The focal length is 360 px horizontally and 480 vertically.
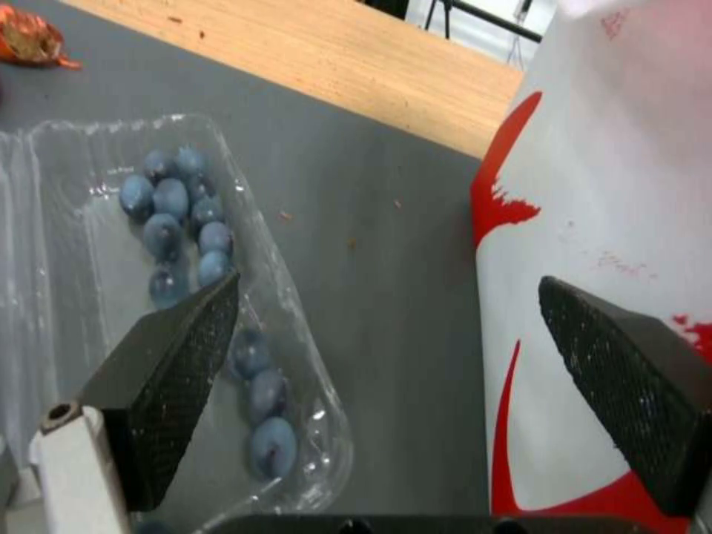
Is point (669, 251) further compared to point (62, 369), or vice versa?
point (62, 369)

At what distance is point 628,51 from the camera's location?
0.143m

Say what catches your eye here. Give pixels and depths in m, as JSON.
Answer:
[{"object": "takeout bag", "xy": [616, 186], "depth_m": 0.136}]

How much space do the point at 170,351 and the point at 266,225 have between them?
0.164 m

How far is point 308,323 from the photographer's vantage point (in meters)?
0.209

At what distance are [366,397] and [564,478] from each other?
0.310ft

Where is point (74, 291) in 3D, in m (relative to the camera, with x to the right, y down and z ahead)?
(-0.147, 0.008, 0.184)

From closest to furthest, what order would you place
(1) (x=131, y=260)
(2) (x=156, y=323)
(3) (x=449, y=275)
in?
1. (2) (x=156, y=323)
2. (1) (x=131, y=260)
3. (3) (x=449, y=275)

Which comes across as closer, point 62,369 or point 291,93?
point 62,369

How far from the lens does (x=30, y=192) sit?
20.7cm

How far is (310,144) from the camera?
11.80 inches

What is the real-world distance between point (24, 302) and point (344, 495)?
17.1 cm

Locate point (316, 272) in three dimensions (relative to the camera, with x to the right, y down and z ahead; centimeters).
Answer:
(-2.7, 0.1, 23.1)

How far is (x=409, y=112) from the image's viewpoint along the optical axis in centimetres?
37.4

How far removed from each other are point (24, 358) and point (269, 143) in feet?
0.598

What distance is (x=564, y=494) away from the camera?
135mm

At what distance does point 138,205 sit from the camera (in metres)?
0.205

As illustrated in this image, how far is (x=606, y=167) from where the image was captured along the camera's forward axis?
0.143 m
